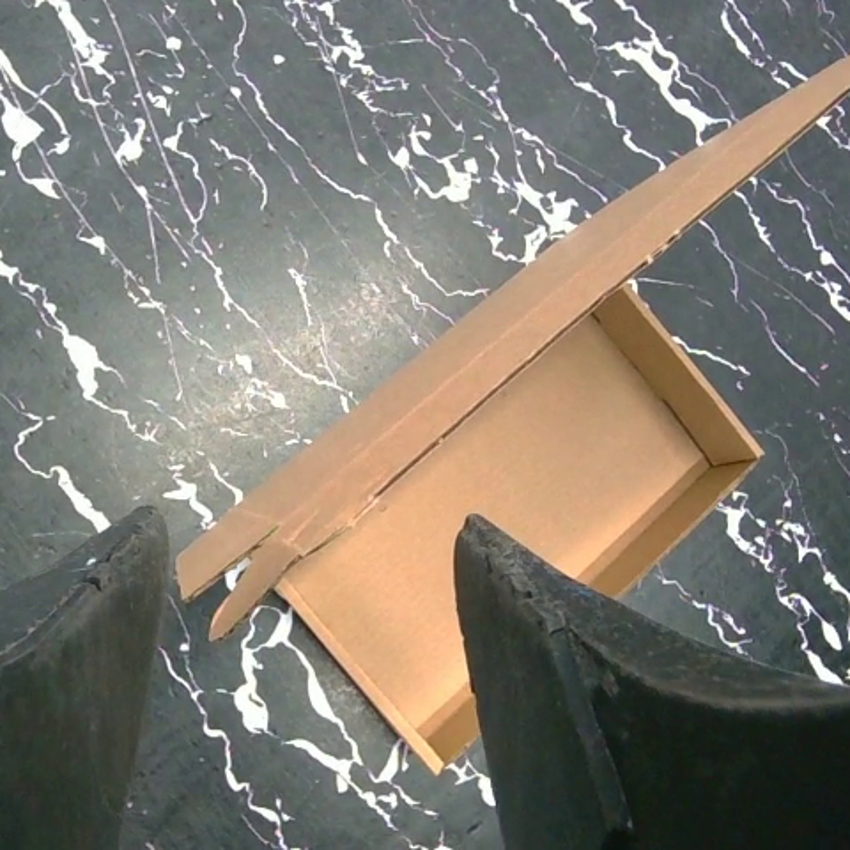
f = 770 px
the cardboard at pixel 551,425 left or right of hand - right
fingers to the cardboard at pixel 551,425 forward along the gripper's pointing direction - 14.7 centimetres
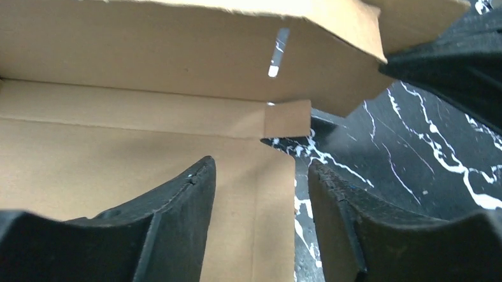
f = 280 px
the cardboard at pixel 141,87 left or right of hand - left
fingers to the cardboard at pixel 141,87 forward along the gripper's pointing direction - 7.2 centimetres
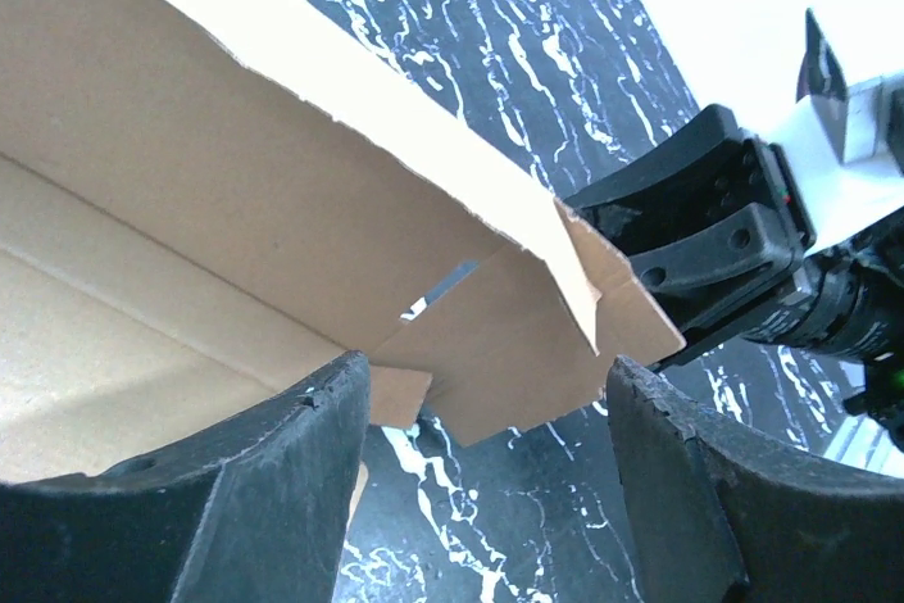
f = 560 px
the cardboard at pixel 230,193 left or right of hand - left
fingers to the cardboard at pixel 230,193 forward along the gripper's pointing direction - 6.4 centimetres
